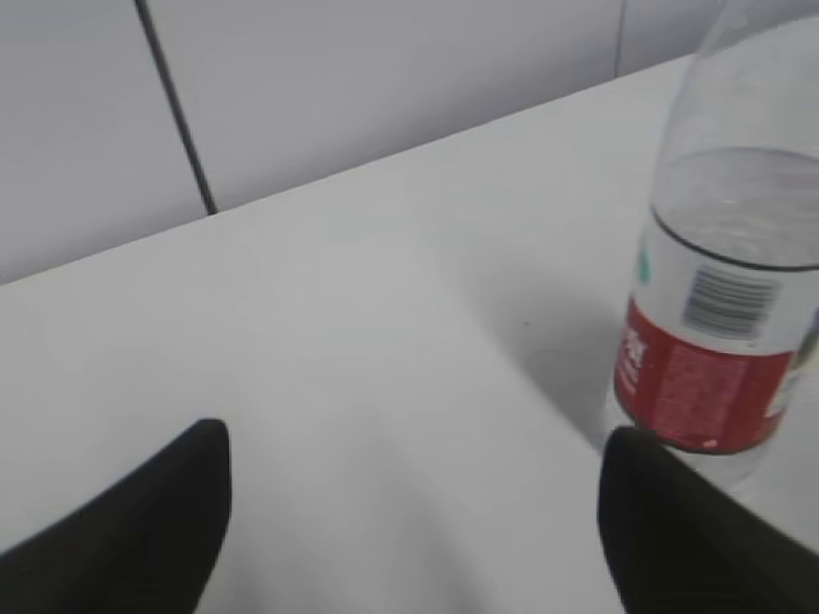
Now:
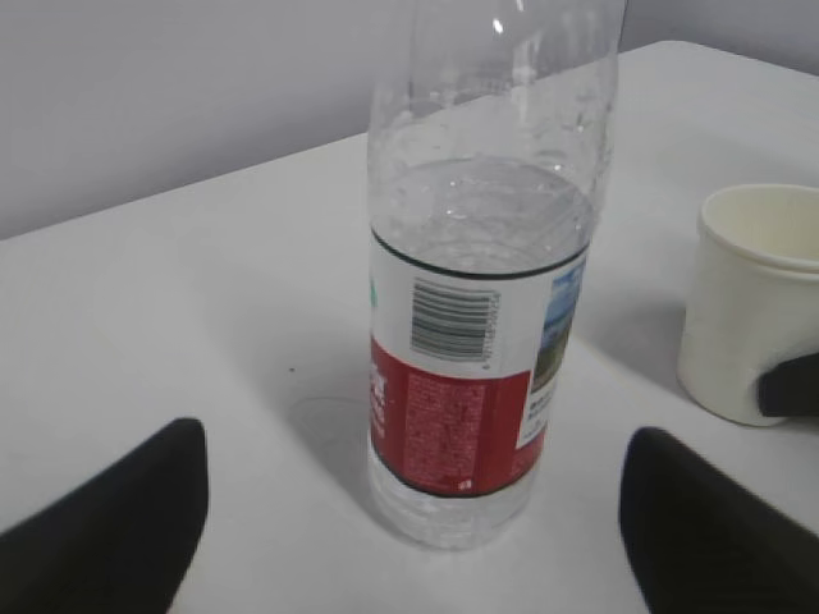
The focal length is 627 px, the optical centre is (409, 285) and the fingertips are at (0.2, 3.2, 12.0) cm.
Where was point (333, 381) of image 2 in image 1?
[566, 337]
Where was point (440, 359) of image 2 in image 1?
[709, 335]
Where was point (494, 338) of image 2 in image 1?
[766, 321]
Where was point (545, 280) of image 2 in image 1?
out of view
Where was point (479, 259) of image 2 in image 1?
[766, 251]
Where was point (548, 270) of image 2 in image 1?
out of view
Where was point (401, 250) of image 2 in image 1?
[687, 238]
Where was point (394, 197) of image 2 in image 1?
[684, 186]
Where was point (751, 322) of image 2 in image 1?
out of view
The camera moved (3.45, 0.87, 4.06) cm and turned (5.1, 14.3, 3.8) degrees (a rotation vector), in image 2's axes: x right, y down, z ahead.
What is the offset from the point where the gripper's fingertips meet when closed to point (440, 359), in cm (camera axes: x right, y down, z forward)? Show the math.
Match in image 1: (709, 335)
Lens distortion: small
Corrected for the turn = (709, 335) rotated by (-5.1, -14.3, -3.8) degrees = (540, 372)
Disparity in x = 540 − 440 = 100 px
Pixels from centre = 540 − 409 = 131 px
Depth = (focal length × move right − pixels from centre × move ahead) ÷ disparity = (627 × 3.45 − 131 × 4.06) ÷ 100 = (2163.15 − 531.86) ÷ 100 = 1631.29 ÷ 100 = 16.3 cm
Right of the camera = (x − centre x) × depth ÷ focal length = (440 − 409) × 16.3 ÷ 627 = 0.8 cm
Down from the camera = (y − centre y) × depth ÷ focal length = (359 − 285) × 16.3 ÷ 627 = 1.9 cm
Offset = (right, down, depth) − fingertips = (0.8, 1.9, 16.3) − (0.2, 3.2, 12.0) = (0.6, -1.3, 4.3) cm
Between the fingers? no
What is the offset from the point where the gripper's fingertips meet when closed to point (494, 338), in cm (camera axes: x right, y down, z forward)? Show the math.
Match in image 1: (766, 321)
Lens distortion: small
Corrected for the turn = (766, 321) rotated by (-5.1, -14.3, -3.8) degrees = (586, 354)
Disparity in x = 586 − 494 = 92 px
Pixels from centre = 586 − 409 = 177 px
Depth = (focal length × move right − pixels from centre × move ahead) ÷ disparity = (627 × 3.45 − 177 × 4.06) ÷ 92 = (2163.15 − 718.62) ÷ 92 = 1444.53 ÷ 92 = 15.7 cm
Right of the camera = (x − centre x) × depth ÷ focal length = (494 − 409) × 15.7 ÷ 627 = 2.1 cm
Down from the camera = (y − centre y) × depth ÷ focal length = (338 − 285) × 15.7 ÷ 627 = 1.3 cm
Offset = (right, down, depth) − fingertips = (2.1, 1.3, 15.7) − (0.2, 3.2, 12.0) = (1.9, -1.9, 3.7) cm
Between the fingers? no
